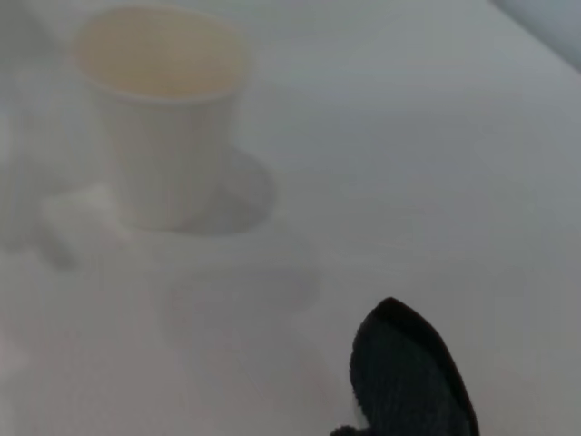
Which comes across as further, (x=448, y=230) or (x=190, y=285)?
(x=448, y=230)

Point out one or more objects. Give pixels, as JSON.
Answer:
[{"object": "rag", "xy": [408, 382]}]

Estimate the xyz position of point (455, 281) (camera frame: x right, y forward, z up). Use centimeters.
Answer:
(8.0, 27.9, -3.1)

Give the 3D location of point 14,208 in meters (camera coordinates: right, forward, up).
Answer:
(-0.134, 0.265, 0.005)

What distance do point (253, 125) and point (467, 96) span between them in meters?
0.165

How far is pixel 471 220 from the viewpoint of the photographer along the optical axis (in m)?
0.312

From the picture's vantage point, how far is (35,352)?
21.7 cm

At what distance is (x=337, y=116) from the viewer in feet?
1.180

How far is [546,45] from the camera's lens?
1.540 ft

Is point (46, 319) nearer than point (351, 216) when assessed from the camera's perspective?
Yes

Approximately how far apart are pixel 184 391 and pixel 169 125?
103 mm

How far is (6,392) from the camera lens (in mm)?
205

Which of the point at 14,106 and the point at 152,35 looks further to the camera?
the point at 14,106

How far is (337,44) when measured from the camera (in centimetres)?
42.3

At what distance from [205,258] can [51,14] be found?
24.1 centimetres

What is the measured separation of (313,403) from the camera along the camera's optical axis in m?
0.222

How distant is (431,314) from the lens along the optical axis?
26.2 cm

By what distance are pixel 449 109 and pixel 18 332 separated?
11.77 inches
